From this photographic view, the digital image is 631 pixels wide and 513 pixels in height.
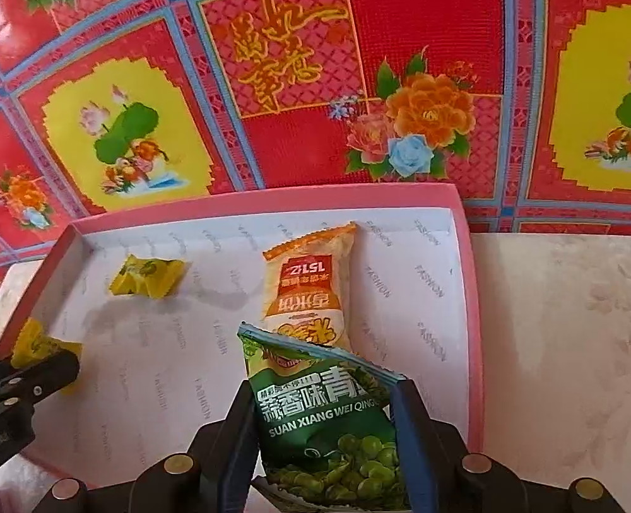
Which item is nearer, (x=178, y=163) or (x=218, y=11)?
(x=218, y=11)

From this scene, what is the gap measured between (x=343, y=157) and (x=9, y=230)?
31.7 centimetres

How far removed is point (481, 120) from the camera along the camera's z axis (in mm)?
166

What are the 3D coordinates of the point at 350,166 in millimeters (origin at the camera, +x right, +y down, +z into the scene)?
(18, -48, 202)

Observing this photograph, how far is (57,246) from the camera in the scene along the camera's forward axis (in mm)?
249

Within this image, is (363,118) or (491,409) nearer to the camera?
(491,409)

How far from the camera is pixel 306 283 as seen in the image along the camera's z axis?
0.18 meters

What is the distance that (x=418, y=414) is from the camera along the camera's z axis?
9.0cm

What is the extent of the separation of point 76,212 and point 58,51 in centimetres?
13.3

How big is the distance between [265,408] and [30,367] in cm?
14.5

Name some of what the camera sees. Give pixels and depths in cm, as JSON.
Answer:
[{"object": "green pea packet", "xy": [330, 423], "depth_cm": 10.1}, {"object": "orange rice-cracker packet", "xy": [311, 284], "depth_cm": 17.6}, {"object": "shallow pink box", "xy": [475, 347], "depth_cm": 13.2}, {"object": "small yellow snack packet", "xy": [36, 344], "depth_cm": 17.8}]

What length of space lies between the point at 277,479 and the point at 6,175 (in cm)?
30.0

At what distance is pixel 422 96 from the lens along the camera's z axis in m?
0.16

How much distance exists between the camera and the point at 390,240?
213 millimetres

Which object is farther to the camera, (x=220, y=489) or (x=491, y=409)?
(x=491, y=409)

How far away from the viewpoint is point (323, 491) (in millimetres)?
94

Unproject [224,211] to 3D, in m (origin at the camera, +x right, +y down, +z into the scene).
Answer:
(-0.056, -0.028, 0.234)

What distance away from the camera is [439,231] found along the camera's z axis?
0.681 ft
